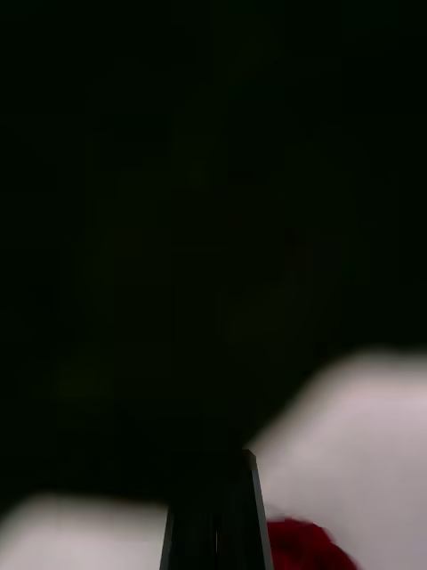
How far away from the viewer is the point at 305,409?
29.9 cm

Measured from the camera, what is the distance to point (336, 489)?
0.27 m

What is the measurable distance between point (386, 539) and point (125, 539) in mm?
232

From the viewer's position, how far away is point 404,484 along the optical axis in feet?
0.82

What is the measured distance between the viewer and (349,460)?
0.27 m

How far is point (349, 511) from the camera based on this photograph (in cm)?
26.0

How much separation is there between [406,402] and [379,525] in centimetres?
9.0

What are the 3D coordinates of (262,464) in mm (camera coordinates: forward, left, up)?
(300, -46, -154)

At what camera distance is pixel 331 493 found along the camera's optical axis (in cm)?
26.9

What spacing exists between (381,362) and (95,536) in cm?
32.3

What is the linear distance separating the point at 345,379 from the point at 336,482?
0.08m

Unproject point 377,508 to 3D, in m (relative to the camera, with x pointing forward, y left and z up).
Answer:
(0.252, -0.123, -0.163)

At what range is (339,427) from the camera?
0.28 m

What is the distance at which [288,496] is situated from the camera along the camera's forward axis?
28.2cm

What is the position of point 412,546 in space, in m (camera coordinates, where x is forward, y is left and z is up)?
(0.237, -0.139, -0.178)

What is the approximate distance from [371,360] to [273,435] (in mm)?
105

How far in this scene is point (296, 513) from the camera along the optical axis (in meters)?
0.28
